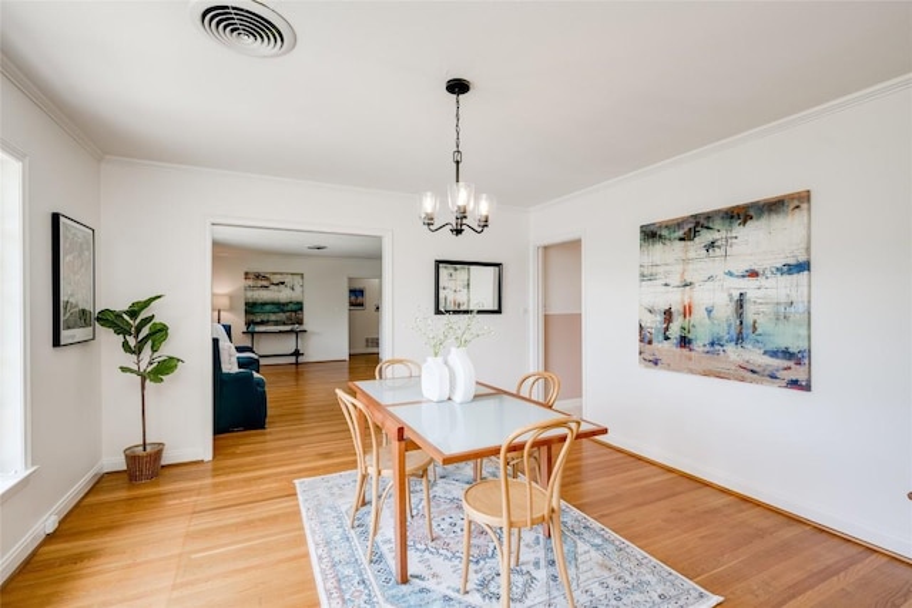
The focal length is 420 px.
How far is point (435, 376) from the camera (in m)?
2.43
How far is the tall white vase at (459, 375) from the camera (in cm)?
242.4
